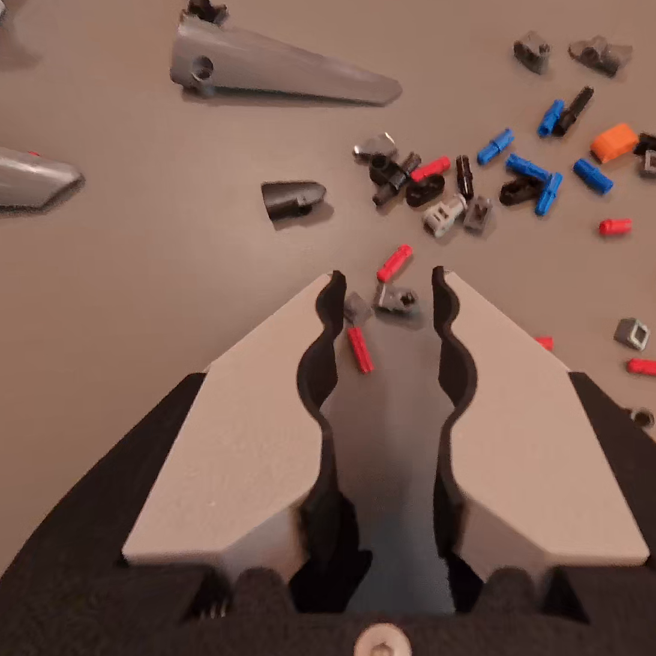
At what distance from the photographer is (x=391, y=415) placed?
15.5cm

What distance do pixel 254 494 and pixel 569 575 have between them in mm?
44

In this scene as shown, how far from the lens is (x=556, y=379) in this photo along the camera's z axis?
0.285 feet

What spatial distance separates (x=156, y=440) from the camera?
0.083 m

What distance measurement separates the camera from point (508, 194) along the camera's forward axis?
0.165 m

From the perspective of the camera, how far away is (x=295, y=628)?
5.3 cm

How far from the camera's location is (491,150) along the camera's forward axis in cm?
17.0

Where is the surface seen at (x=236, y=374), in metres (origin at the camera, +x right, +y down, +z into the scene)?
(-0.016, 0.009, 0.095)

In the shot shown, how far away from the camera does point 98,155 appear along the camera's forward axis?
0.652 feet

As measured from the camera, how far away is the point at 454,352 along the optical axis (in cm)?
10.0

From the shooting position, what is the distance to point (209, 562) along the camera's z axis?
2.57 inches

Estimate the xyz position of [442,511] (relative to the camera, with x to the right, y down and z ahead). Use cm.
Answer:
(2.0, 3.0, 7.9)

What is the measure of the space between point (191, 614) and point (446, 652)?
0.098 ft

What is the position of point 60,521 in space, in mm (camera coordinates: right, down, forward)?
(-35, 26, 72)
